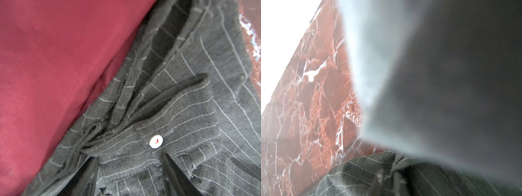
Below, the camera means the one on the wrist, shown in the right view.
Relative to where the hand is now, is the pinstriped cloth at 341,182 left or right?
Left.
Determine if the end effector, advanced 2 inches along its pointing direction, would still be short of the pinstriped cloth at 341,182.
Nope.
